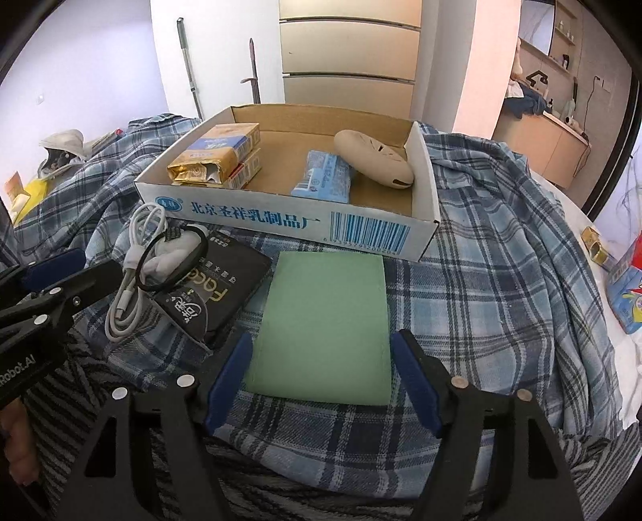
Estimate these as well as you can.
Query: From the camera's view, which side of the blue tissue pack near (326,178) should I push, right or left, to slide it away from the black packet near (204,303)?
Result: left
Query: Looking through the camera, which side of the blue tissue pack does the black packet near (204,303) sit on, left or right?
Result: left
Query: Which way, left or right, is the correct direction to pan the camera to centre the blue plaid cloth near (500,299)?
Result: right
